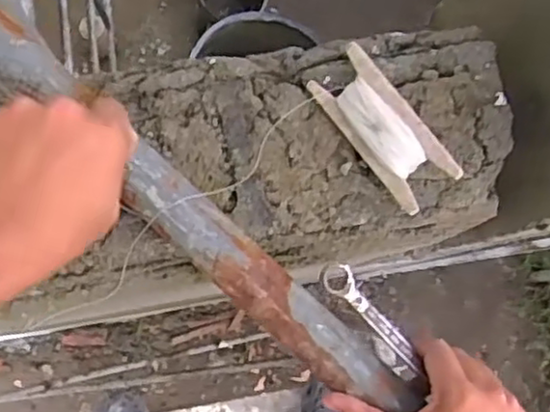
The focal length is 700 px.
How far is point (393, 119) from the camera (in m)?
0.576
